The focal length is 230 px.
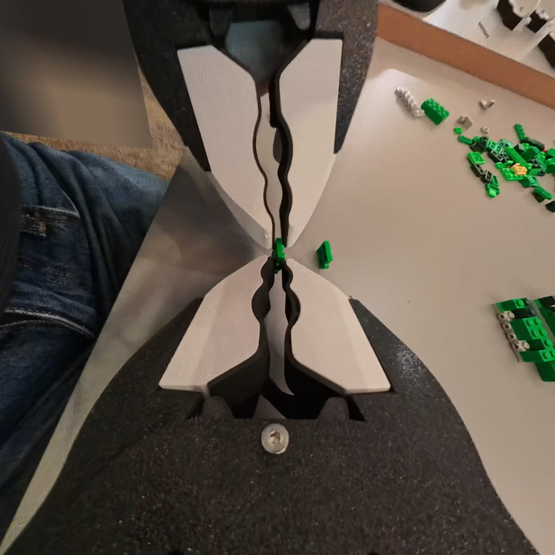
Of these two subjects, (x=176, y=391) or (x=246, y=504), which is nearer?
(x=246, y=504)

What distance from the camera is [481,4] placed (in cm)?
39.1

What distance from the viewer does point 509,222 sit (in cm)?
24.7

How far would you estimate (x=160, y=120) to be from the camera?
3.431 feet

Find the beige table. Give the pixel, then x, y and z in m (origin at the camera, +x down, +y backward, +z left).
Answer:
(405, 240), at (-0.033, -0.207, -0.114)

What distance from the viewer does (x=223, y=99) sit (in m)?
0.09

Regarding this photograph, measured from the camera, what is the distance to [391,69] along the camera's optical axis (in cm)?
31.0

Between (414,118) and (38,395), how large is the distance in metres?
0.45

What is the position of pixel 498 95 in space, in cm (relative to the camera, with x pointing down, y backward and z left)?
(-27.3, -34.9, -33.2)

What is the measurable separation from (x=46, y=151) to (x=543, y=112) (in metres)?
0.67

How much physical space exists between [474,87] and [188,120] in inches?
18.13

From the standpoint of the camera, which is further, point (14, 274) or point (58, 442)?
point (14, 274)

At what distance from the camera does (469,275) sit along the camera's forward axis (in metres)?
0.21

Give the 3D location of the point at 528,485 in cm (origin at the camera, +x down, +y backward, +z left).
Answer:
(13.6, -15.2, -16.3)

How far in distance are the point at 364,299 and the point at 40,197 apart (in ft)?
0.90

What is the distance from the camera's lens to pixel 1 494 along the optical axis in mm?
153

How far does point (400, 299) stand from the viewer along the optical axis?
184 millimetres

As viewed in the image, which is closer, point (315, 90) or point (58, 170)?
point (315, 90)
